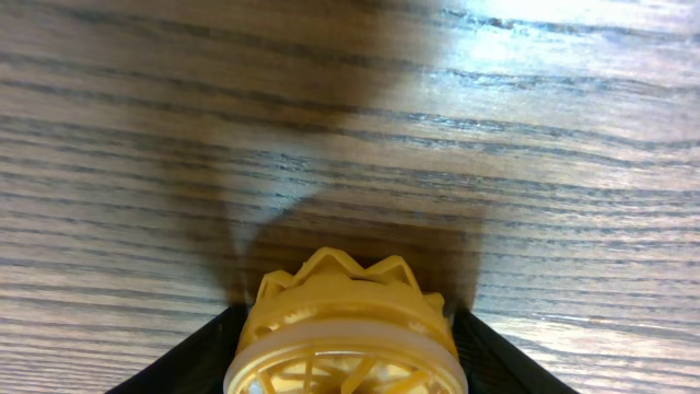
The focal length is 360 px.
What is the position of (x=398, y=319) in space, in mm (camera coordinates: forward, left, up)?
(71, -9, -24)

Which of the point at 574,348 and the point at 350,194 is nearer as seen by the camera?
the point at 350,194

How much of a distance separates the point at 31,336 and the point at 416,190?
118 mm

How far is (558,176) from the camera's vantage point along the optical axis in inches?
2.77

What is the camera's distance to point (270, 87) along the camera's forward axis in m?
0.062

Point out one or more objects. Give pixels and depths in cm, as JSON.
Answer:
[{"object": "toy", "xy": [349, 327], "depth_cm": 6.6}]

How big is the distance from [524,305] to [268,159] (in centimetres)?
7.4

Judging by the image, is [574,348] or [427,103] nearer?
[427,103]

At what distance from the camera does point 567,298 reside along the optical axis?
0.293ft

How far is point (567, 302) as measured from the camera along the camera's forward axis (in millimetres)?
90

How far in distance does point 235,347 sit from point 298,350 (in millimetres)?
26

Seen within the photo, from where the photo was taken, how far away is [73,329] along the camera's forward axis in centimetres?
10.0

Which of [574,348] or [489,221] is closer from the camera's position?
[489,221]

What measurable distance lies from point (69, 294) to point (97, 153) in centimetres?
4.7

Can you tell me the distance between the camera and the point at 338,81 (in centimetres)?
6.1

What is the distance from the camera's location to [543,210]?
0.245ft

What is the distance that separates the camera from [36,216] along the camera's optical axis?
3.09 inches

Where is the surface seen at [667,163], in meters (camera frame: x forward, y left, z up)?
(0.068, -0.062, 0.007)
